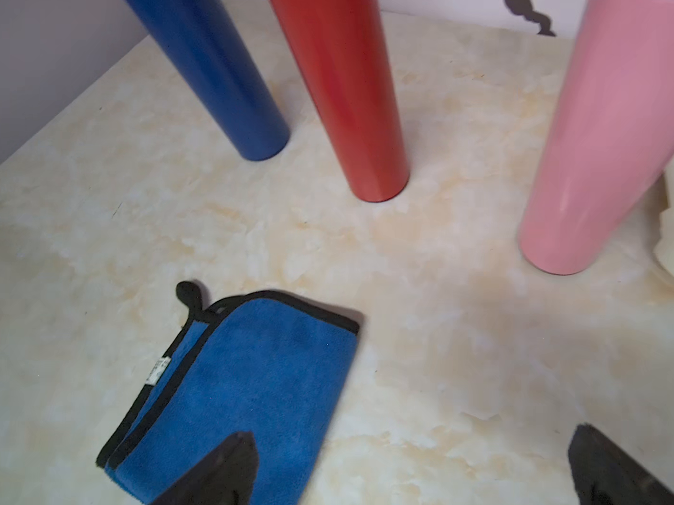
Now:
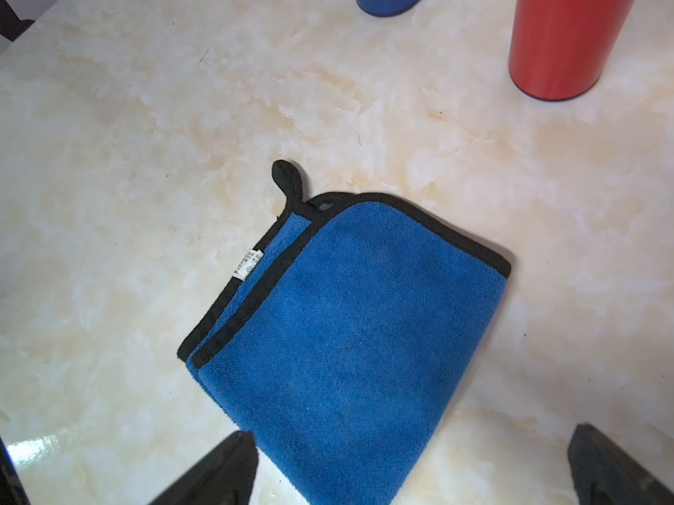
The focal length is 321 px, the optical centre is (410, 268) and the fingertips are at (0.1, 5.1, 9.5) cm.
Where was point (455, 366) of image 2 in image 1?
[322, 407]
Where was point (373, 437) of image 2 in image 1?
[265, 482]
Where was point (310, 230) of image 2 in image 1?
[208, 331]
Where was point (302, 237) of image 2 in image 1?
[201, 338]
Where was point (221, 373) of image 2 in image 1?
[136, 467]
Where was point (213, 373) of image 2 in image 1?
[129, 469]
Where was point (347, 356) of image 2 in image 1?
[241, 423]
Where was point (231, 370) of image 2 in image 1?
[146, 462]
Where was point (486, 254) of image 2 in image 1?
[340, 319]
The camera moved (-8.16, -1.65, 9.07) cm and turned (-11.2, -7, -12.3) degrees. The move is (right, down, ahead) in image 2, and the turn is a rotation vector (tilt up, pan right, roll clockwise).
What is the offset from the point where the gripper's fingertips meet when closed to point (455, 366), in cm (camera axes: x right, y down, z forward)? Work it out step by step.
Same point in image 1: (322, 407)
Lens distortion: small
With the camera's turn undone = (322, 407) rotated by (11.2, 7, 12.3) degrees = (348, 319)
Disparity in x = 348 − 455 = -107 px
Pixels from centre = 348 − 410 = -62 px
Depth = (focal length × move right − pixels from centre × move ahead) ÷ disparity = (321 × (-8.16) − (-62) × 9.07) ÷ (-107) = (-2619.36 − (-562.34)) ÷ (-107) = -2057.02 ÷ (-107) = 19.2 cm
Right of the camera ≈ 2.7 cm
Down from the camera ≈ 5.5 cm
Offset = (right, down, depth) − fingertips = (2.7, 5.5, 19.2) − (0.1, 5.1, 9.5) = (2.6, 0.4, 9.7) cm
Between the fingers? no
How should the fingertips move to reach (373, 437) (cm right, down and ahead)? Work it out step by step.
Same point in image 1: (265, 482)
Lens distortion: small
With the camera's turn undone = (265, 482) rotated by (11.2, 7, 12.3) degrees = (291, 368)
Disparity in x = 291 − 373 = -82 px
Pixels from centre = 291 − 410 = -119 px
Depth = (focal length × move right − pixels from centre × move ahead) ÷ disparity = (321 × (-8.16) − (-119) × 9.07) ÷ (-82) = (-2619.36 − (-1079.33)) ÷ (-82) = -1540.03 ÷ (-82) = 18.8 cm
Right of the camera ≈ -2.2 cm
Down from the camera ≈ 9.2 cm
Offset = (right, down, depth) − fingertips = (-2.2, 9.2, 18.8) − (0.1, 5.1, 9.5) = (-2.3, 4.1, 9.3) cm
Between the fingers? no
